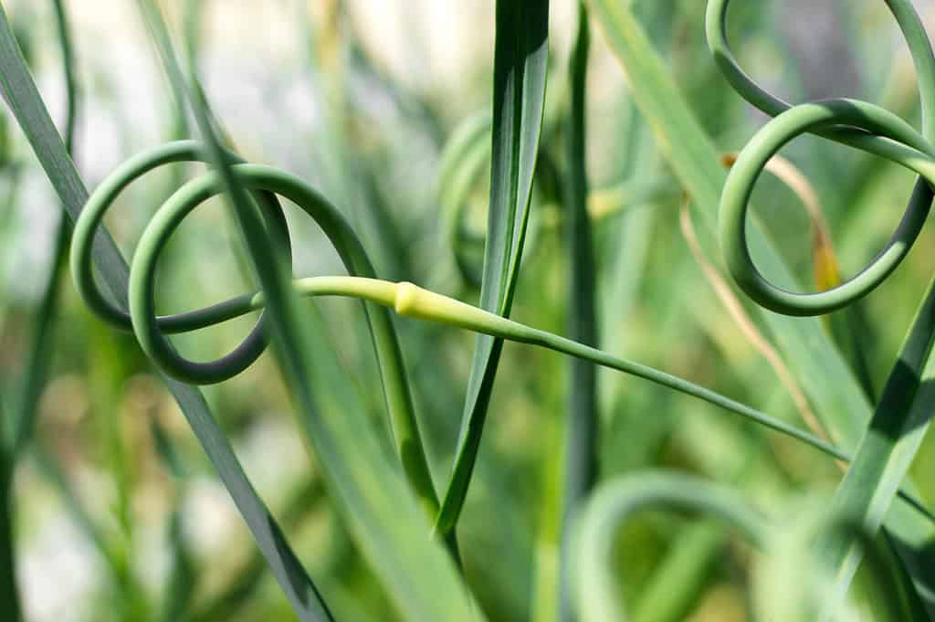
Question: I need the width of the spiral loop at pixel column 161, row 236.
Options: 0.04 meters | 0.08 meters
Answer: 0.08 meters

